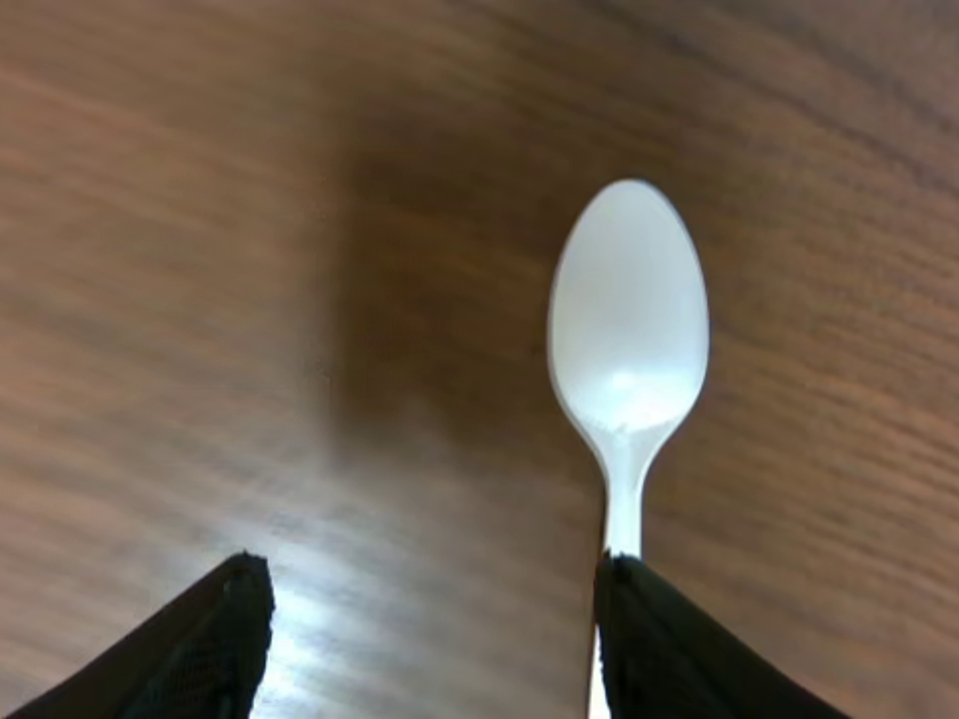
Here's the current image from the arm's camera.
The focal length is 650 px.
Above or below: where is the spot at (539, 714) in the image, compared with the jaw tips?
Below
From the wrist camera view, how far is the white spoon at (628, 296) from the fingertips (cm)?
Approximately 8.8 cm
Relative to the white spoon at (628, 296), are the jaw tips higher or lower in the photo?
Lower
